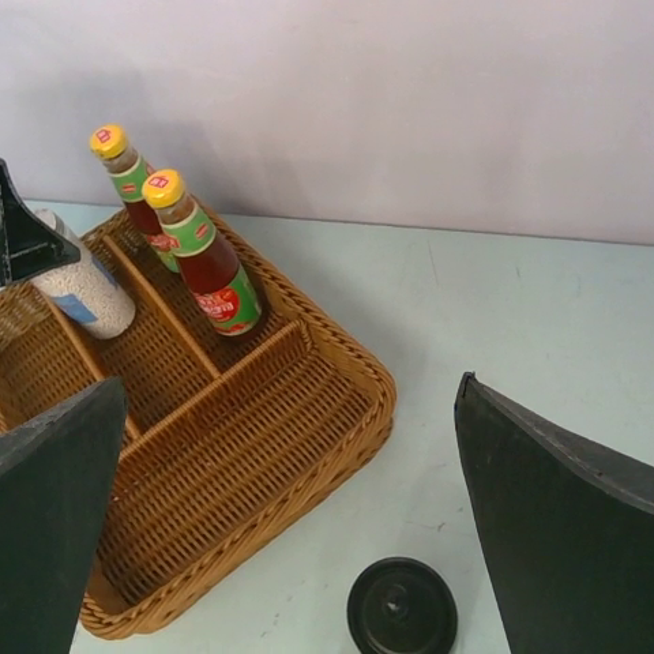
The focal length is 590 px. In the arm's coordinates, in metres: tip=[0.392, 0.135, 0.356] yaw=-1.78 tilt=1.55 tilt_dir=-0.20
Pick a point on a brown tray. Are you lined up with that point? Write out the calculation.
Brown tray: pixel (262, 412)
Spot straight below the gripper: (385, 601)
Gap right in the image ~ -0.106 m
Gap up in the image ~ 0.187 m
Image right, in the arm's axes = (cos(yaw), sin(yaw)) = (cos(-1.78), sin(-1.78)) = (-0.208, -0.978)
Image up, in the arm's axes = (-sin(yaw), cos(yaw)) = (0.978, -0.208)
Move = gap right * image right + gap up * image up = -0.106 * (-0.208, -0.978) + 0.187 * (0.978, -0.208) = (0.205, 0.065) m
New position = tip + move = (0.392, 0.135) + (0.205, 0.065) = (0.597, 0.200) m
Length of the move = sqrt(0.205**2 + 0.065**2) = 0.215 m
Lined up (within 0.02 m)? 0.215 >= 0.02, so no
